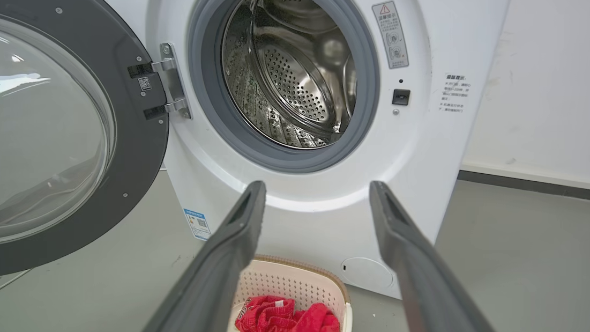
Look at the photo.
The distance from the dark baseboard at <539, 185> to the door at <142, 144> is 119.7 cm.
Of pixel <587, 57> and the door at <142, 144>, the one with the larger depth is pixel <587, 57>.
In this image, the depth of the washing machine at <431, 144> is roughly 36.6 cm.
